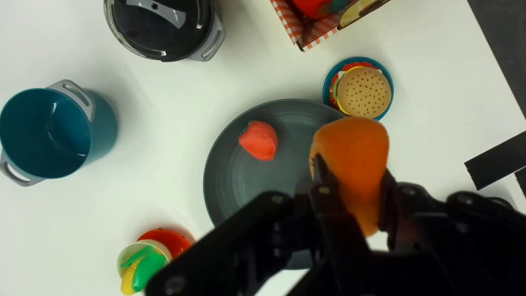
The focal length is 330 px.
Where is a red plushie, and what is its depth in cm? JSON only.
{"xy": [258, 138], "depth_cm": 43.9}
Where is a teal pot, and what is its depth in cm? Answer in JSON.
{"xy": [57, 125], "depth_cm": 47.4}
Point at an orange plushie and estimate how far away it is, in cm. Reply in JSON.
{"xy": [350, 140], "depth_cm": 15.5}
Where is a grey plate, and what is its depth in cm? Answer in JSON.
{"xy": [240, 176], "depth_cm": 49.3}
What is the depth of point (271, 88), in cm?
47.9
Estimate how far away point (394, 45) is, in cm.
47.1
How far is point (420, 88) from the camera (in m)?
0.48
